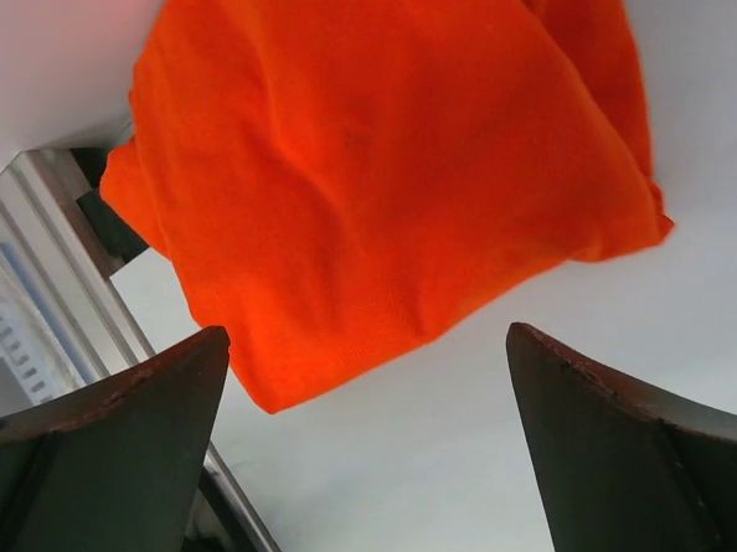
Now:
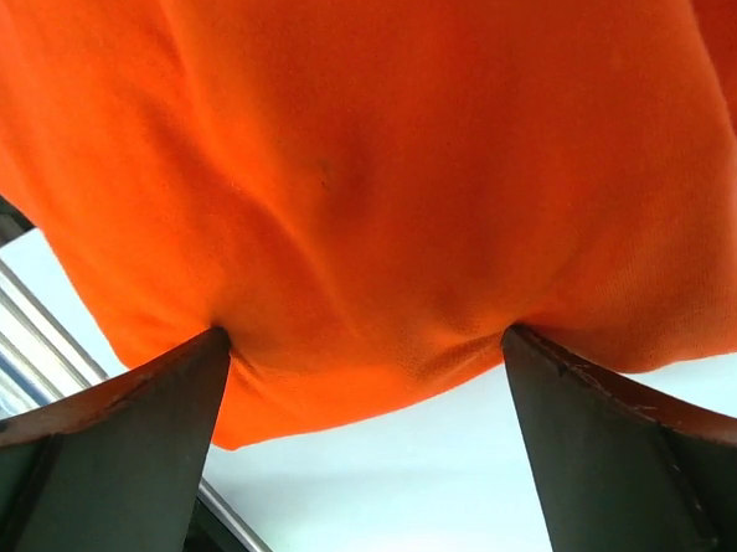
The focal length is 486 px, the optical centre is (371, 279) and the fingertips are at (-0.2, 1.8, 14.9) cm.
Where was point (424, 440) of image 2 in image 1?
[433, 415]
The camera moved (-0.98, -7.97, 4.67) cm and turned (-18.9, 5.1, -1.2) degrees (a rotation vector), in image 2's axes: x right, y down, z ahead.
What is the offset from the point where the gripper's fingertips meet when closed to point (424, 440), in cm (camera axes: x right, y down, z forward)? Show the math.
Match in image 1: (433, 415)
Lens distortion: small
Without the rotation = (433, 415) rotated by (18.9, -5.1, 1.2) degrees = (387, 252)
Disparity in y = 252 - 440 = -188 px
Pixels from centre = 252 - 279 = -27 px
Depth = (focal length * move down - pixels from centre * move ahead) / disparity = (486 * (-7.97) - (-27) * 4.67) / (-188) = (-3873.42 - (-126.09)) / (-188) = -3747.33 / (-188) = 19.9 cm
Right of the camera = (x - centre x) * depth / focal length = (424 - 371) * 19.9 / 486 = 2.2 cm
Down from the camera = (y - centre y) * depth / focal length = (440 - 279) * 19.9 / 486 = 6.6 cm
From the fingertips = (right, down, depth) - fingertips = (2.2, 6.6, 19.9) - (-0.2, 1.8, 14.9) = (2.4, 4.8, 5.0) cm
Between the fingers? no
